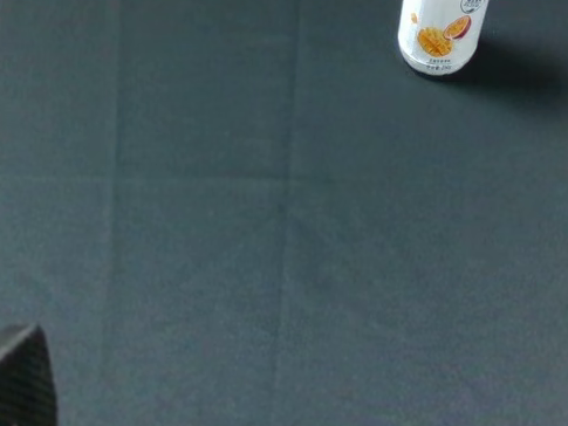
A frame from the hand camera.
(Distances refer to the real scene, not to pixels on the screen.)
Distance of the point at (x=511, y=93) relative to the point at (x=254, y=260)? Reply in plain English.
Looks like 7.6 inches.
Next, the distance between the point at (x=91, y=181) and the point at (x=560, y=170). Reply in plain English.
The distance is about 10.6 inches.
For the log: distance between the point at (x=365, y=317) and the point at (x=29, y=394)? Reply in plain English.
roughly 10.8 inches
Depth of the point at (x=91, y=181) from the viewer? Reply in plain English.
It's 16.3 inches away.
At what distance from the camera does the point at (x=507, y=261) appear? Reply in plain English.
It's 15.0 inches away.
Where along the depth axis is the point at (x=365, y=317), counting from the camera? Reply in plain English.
Estimated at 14.5 inches.
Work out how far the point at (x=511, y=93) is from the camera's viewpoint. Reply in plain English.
Its depth is about 17.3 inches.
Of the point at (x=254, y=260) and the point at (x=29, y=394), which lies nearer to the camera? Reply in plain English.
That's the point at (x=29, y=394).
